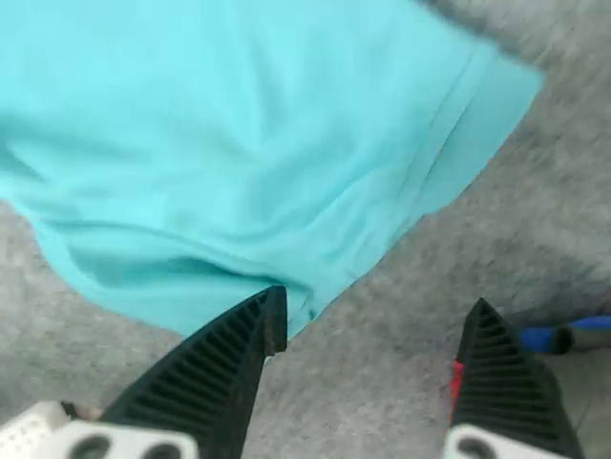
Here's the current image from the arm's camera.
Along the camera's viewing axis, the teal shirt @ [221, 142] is 18.8 cm out.
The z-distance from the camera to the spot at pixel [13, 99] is 18.3 cm.
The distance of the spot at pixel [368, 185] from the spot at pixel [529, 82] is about 7.7 cm.
